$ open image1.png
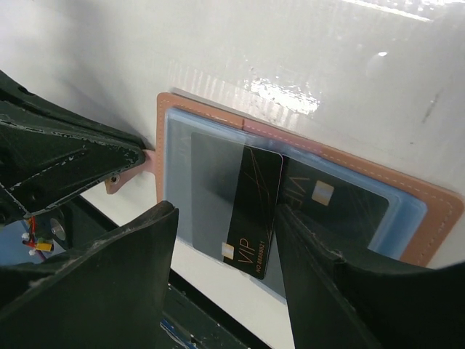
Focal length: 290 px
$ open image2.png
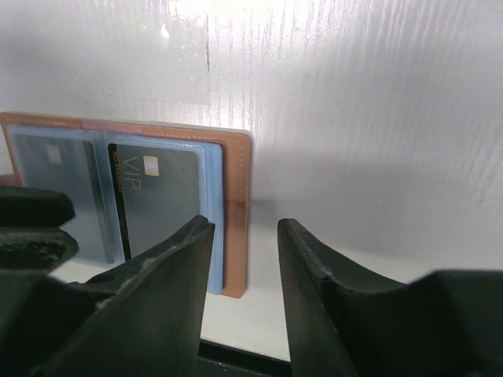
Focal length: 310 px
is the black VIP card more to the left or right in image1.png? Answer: right
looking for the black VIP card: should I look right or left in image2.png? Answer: left
